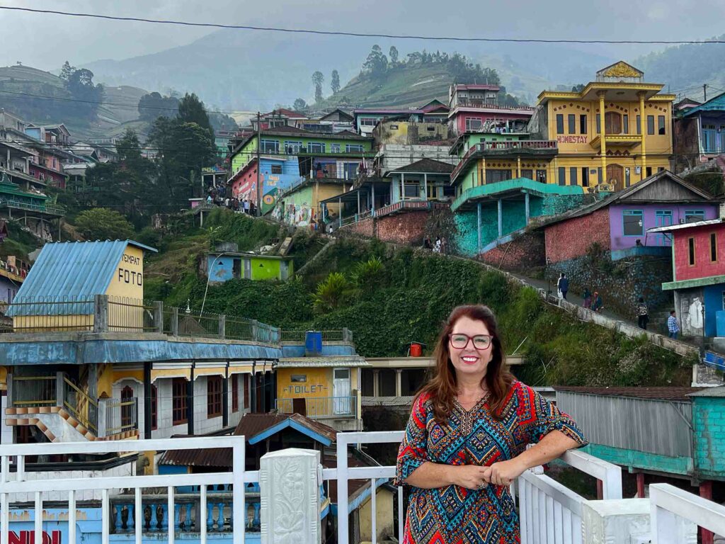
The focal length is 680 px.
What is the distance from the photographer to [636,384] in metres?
23.3

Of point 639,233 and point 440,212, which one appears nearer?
point 639,233

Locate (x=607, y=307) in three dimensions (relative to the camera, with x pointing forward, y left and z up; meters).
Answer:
(29.27, -10.52, -1.51)

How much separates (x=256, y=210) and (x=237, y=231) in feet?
15.7

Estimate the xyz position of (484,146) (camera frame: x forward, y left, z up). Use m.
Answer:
(39.84, -7.15, 7.32)

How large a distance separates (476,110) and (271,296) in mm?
25424

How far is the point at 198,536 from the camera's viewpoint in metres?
11.2

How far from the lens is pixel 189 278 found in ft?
152

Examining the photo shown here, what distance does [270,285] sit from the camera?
43.4 m

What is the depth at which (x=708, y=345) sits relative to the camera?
22.7 metres

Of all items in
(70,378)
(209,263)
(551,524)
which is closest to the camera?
(551,524)

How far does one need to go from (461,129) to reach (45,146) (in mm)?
45185

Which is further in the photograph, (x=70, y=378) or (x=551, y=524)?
(x=70, y=378)

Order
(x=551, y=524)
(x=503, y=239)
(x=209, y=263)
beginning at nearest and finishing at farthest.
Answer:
(x=551, y=524), (x=503, y=239), (x=209, y=263)

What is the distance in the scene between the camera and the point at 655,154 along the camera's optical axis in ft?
139

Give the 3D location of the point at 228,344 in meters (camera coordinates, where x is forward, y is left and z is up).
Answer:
(20.84, 4.11, -2.22)

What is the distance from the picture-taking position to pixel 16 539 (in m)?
11.2

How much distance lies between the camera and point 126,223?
56.4m

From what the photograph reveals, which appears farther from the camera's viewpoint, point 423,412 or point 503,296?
point 503,296

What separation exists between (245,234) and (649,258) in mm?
33178

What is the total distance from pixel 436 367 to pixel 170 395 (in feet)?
51.5

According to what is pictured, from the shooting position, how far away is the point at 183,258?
5116cm

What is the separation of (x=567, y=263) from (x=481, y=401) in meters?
30.2
